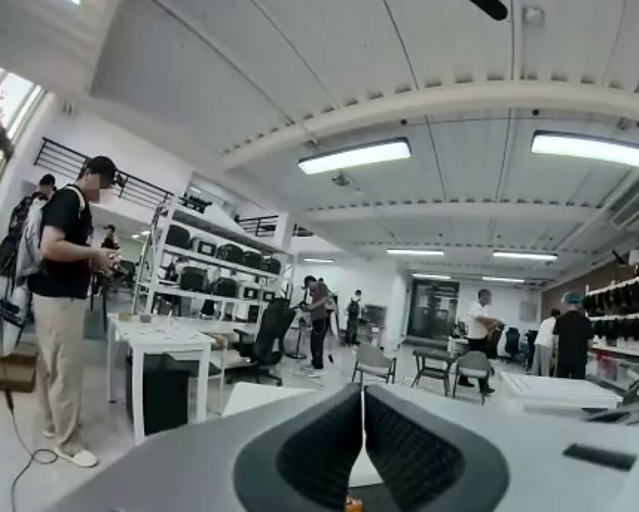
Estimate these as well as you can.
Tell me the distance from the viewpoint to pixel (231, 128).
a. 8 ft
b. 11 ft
a
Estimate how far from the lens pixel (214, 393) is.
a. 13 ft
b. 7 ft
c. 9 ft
b
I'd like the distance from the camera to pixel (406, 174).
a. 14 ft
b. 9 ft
b
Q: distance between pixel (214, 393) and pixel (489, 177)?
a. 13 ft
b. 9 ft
a
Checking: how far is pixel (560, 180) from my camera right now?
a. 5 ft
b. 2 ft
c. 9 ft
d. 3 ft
a
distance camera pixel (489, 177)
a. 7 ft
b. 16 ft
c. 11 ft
a
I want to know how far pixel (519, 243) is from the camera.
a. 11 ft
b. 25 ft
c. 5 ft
a
